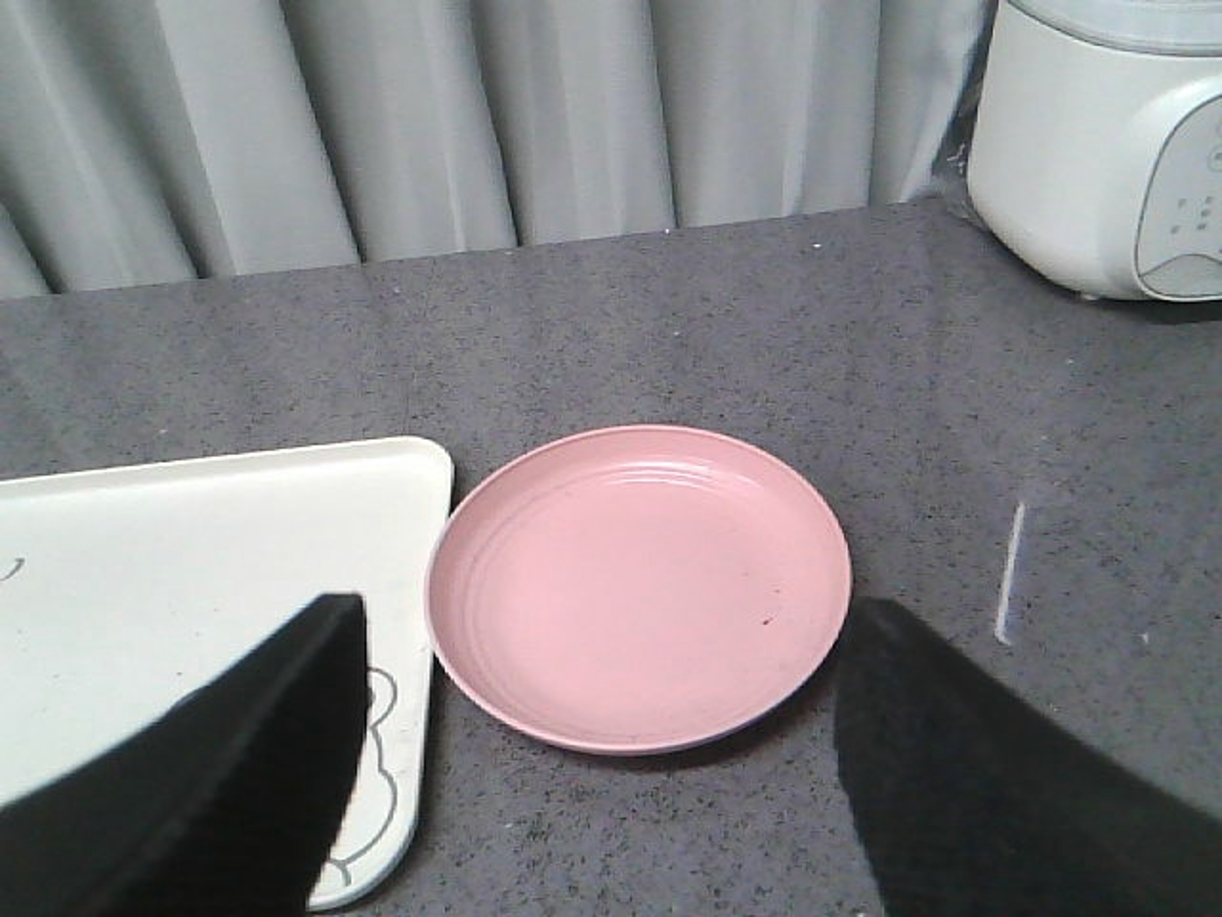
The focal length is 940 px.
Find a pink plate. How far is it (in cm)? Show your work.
Location: (638, 587)
Endpoints: (426, 590), (848, 590)
Size in the image = 848 - 426 = 422 px
Actual size ≈ 19.3 cm
Depth = focal length · actual size / size in the image = 940 · 19.3 / 422 = 43.0 cm
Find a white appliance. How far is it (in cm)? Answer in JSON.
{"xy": [1096, 148], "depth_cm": 54.8}
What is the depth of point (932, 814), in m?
0.092
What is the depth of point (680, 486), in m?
0.505
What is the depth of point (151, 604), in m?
0.482
